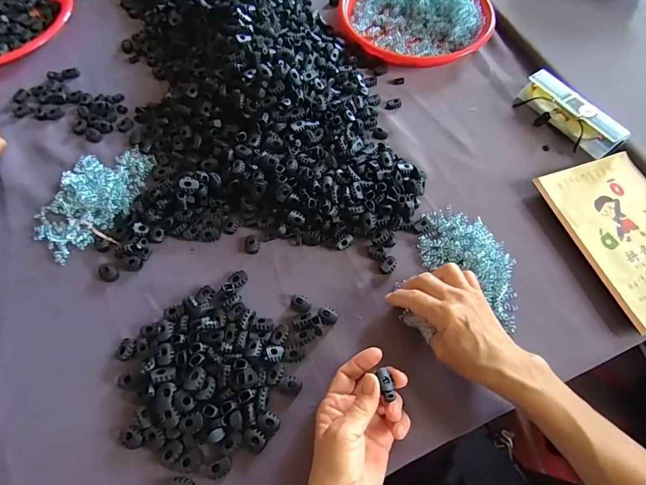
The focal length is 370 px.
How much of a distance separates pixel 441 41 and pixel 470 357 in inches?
20.62

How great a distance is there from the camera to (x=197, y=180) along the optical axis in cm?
45.4

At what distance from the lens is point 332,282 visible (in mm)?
429

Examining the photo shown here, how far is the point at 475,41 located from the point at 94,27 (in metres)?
0.65

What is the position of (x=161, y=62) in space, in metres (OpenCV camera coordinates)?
(-0.254, -0.285, 0.595)

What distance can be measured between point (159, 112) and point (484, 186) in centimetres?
46.2

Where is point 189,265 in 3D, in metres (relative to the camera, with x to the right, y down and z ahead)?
(-0.154, 0.026, 0.449)

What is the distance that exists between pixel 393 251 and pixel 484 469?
0.934ft

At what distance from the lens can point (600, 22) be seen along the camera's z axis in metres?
0.62

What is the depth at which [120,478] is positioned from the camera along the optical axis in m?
0.36

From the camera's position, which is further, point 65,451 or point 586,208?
point 586,208

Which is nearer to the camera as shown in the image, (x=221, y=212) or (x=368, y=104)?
(x=221, y=212)

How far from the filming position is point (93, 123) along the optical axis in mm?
546

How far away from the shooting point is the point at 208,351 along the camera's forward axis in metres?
0.39

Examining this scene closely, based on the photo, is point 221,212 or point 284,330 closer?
point 284,330

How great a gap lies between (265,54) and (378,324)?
0.37m

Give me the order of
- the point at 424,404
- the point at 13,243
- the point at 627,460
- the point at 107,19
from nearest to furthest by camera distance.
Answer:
the point at 627,460 < the point at 424,404 < the point at 13,243 < the point at 107,19

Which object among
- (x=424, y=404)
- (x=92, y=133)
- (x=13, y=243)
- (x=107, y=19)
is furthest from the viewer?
(x=107, y=19)

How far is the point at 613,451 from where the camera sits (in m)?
0.28

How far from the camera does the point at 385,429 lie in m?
0.34

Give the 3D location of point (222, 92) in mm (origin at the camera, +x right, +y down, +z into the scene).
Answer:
(-131, -198, 492)

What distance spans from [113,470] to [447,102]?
598mm

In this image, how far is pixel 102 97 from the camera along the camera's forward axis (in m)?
0.57
